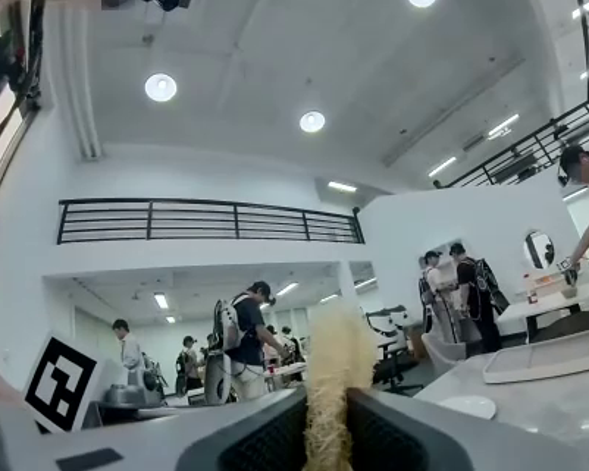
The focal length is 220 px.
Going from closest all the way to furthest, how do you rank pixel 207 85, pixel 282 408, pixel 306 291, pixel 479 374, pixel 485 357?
pixel 282 408
pixel 479 374
pixel 485 357
pixel 207 85
pixel 306 291

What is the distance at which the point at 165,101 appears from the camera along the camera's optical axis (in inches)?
149.86

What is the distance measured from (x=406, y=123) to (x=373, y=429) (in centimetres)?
646.4

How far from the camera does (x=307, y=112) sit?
465.1 centimetres

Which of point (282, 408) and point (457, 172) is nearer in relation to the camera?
point (282, 408)

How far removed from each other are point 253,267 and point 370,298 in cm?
269.0

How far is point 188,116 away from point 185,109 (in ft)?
0.559

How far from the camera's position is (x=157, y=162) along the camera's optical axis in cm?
410.4

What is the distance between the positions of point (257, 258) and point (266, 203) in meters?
1.282

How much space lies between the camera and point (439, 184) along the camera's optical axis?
5.413 m

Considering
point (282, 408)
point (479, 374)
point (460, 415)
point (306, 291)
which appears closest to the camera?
point (460, 415)

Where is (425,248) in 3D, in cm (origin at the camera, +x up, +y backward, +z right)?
(-17.2, -348.9, 227.5)

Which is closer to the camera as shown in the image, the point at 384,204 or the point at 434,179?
the point at 384,204

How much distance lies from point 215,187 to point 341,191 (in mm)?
3100

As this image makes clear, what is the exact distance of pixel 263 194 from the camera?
461.6cm

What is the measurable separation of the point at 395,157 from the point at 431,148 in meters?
1.048

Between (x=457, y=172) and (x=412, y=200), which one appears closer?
(x=412, y=200)

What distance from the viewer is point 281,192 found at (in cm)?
483.3

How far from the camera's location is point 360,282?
490.0 centimetres

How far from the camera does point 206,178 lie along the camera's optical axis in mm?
4301

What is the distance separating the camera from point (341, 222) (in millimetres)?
5043

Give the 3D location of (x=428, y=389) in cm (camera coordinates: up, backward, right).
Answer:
(-41.8, -44.9, 36.2)

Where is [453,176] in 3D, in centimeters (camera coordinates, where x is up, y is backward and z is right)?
(174.7, -509.6, 415.0)
